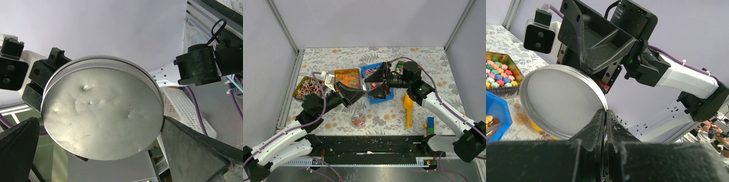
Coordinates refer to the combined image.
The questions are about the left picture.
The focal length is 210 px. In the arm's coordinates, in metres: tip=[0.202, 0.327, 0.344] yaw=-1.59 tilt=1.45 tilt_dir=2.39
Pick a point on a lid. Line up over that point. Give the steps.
Lid: pixel (101, 115)
Spot straight below the gripper: (99, 118)
Gap right in the image ≈ -0.005 m
Gap up in the image ≈ 0.011 m
Image right, in the arm's axes = (cos(yaw), sin(yaw)) = (cos(-1.59), sin(-1.59)) = (-0.019, -1.000)
Image up, in the arm's axes = (-sin(yaw), cos(yaw)) = (1.000, -0.019)
Move = gap right · image right + gap up · image up = -0.005 · (-0.019, -1.000) + 0.011 · (1.000, -0.019) = (0.011, 0.005) m
Goal = tip + move = (0.202, 0.327) + (0.011, 0.005) = (0.213, 0.332) m
Distance to move = √(0.011² + 0.005²) = 0.012 m
Lined up to begin with (within 0.02 m)? 0.012 < 0.02, so yes
